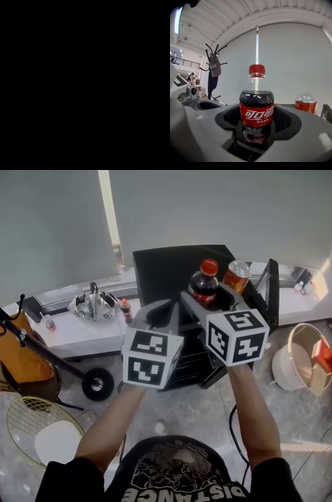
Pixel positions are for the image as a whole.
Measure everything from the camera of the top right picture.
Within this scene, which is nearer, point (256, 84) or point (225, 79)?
point (256, 84)

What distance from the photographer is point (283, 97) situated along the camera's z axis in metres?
0.48

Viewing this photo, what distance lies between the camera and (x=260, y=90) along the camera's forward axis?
0.07m

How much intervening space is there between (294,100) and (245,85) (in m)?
0.71

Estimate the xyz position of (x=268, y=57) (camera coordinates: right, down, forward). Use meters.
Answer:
(0.245, -0.331, 0.612)

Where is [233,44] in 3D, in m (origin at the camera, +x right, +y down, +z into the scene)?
(-0.502, -1.011, 1.110)

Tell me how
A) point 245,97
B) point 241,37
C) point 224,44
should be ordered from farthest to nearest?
point 224,44 → point 241,37 → point 245,97

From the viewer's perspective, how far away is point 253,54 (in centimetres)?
74.6

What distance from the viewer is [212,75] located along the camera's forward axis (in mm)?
466

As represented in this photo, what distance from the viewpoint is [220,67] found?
1.619 ft

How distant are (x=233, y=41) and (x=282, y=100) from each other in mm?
1800

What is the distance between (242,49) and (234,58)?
0.827 feet

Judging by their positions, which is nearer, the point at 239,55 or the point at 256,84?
the point at 256,84

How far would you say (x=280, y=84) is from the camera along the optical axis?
1.675 ft

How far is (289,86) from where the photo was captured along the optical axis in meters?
0.46

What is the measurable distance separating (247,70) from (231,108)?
74.3cm

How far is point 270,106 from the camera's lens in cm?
6.0

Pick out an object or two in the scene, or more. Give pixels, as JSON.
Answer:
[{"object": "bottle", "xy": [306, 102]}]
